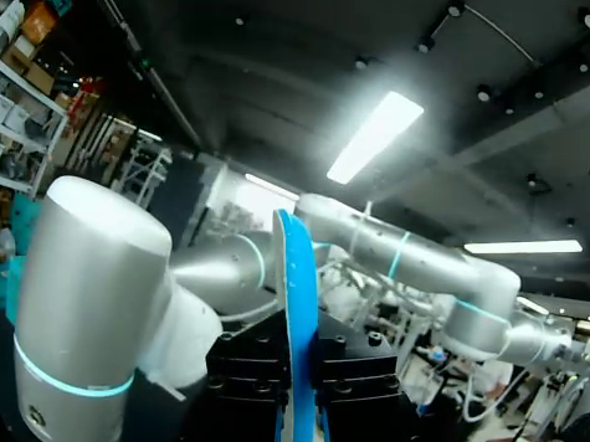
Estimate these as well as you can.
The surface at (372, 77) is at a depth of 222 centimetres.
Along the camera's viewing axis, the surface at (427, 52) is 162 centimetres out.
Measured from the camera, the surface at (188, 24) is 227 centimetres away.
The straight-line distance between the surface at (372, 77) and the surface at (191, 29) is 218 centimetres.
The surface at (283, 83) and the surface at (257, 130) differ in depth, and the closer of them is the surface at (283, 83).
